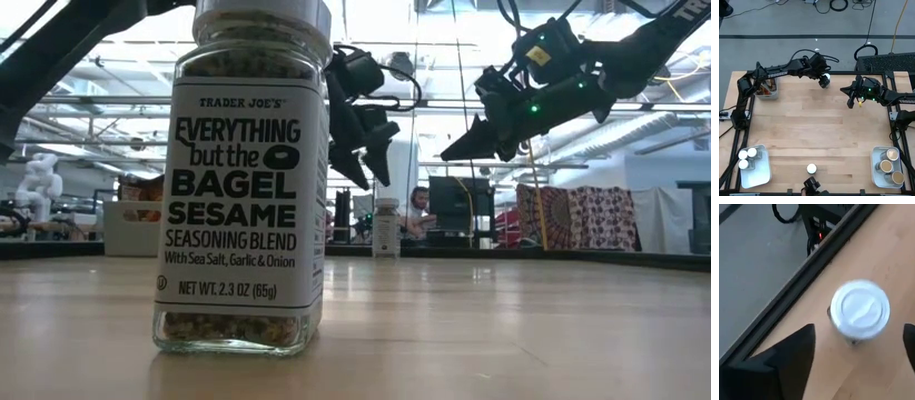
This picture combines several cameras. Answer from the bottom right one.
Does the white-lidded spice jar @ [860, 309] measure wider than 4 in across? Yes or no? No.
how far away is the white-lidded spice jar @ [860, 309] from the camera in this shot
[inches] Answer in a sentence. Seen from the camera, the white-lidded spice jar @ [860, 309] lies at a depth of 5.1 in.
